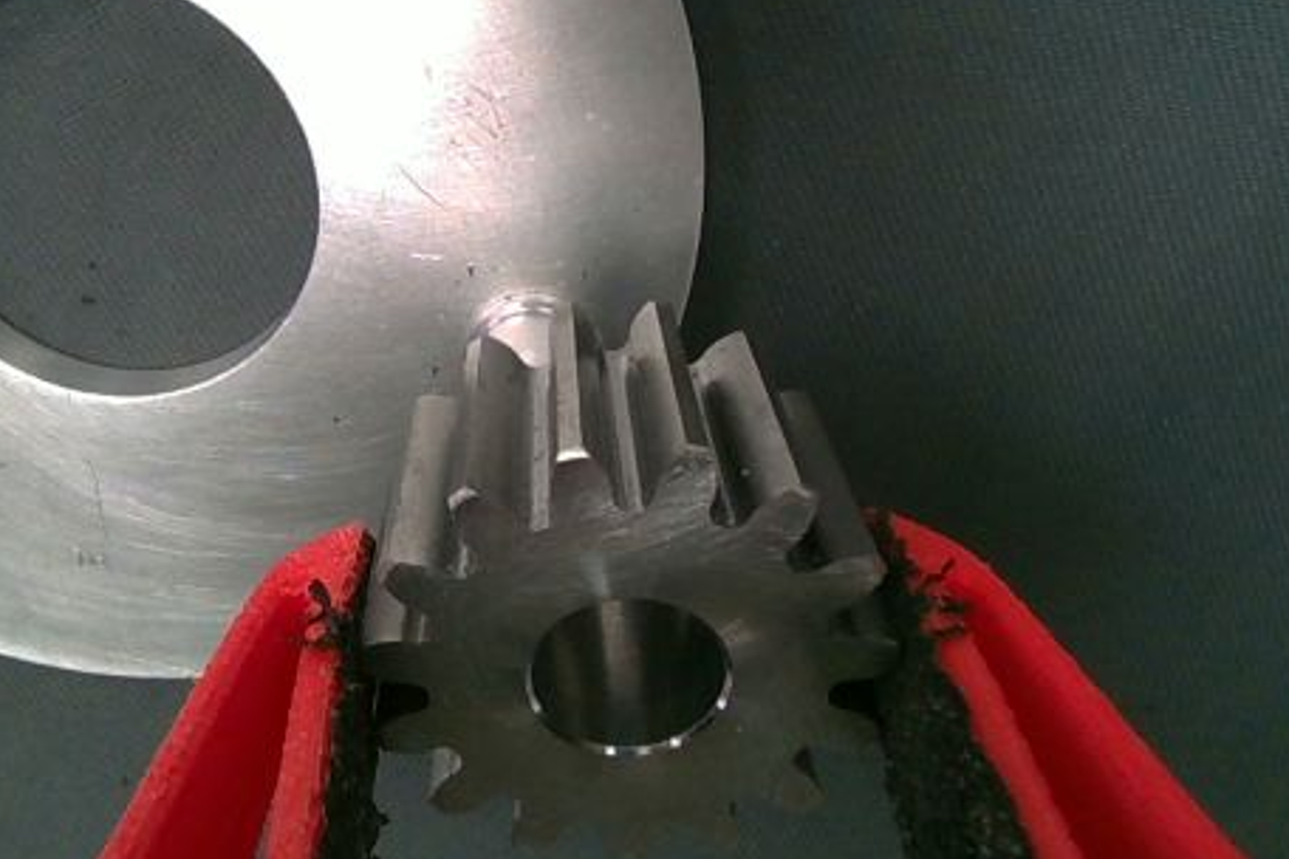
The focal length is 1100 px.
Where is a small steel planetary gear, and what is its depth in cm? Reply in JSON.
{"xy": [532, 648], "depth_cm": 8.2}
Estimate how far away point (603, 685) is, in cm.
8.8
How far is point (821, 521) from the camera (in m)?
0.083
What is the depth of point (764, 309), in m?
0.132
